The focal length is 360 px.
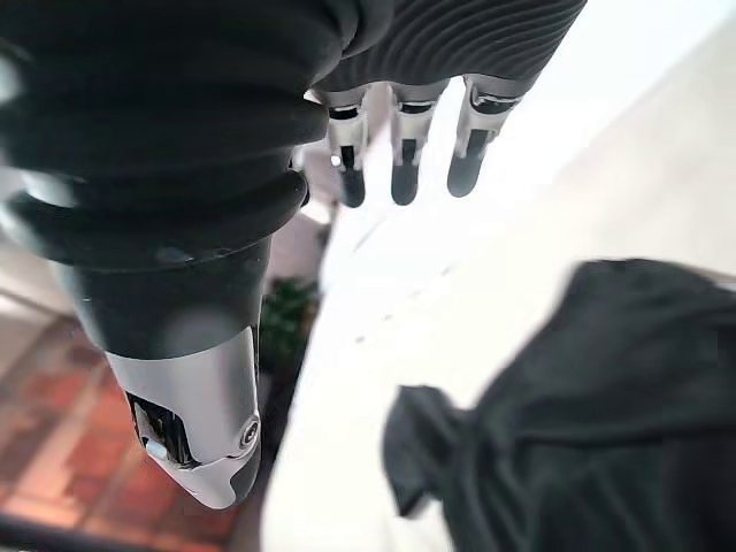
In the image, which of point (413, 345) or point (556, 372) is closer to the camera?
point (556, 372)

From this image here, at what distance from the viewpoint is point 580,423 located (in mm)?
314

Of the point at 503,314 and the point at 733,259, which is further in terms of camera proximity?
the point at 503,314

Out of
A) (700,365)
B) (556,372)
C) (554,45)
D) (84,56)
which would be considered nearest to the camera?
(84,56)

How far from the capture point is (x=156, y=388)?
0.069 metres

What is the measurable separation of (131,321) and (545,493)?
1.230 ft

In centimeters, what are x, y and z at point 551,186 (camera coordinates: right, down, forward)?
(25.5, -13.6, 46.6)

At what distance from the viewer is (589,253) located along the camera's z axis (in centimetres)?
38.1

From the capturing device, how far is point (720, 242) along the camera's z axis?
289 mm

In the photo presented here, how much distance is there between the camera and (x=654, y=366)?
28.8cm

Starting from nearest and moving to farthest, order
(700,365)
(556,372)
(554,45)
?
1. (554,45)
2. (700,365)
3. (556,372)

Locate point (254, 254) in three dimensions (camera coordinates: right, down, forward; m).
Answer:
(-0.017, -0.007, 0.064)

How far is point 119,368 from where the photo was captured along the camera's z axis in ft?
0.222

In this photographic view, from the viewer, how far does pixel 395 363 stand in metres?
0.604

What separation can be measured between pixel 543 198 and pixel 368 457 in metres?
0.452

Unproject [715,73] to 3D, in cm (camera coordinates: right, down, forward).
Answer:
(35.9, -21.8, 34.8)

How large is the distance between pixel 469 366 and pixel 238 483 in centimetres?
40.2

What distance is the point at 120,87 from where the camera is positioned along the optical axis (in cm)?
4.4

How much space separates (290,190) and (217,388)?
0.138ft

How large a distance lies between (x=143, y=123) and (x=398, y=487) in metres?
0.527

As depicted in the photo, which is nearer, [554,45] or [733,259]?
[554,45]

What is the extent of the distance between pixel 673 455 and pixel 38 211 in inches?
14.57

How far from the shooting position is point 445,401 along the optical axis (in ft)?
1.528
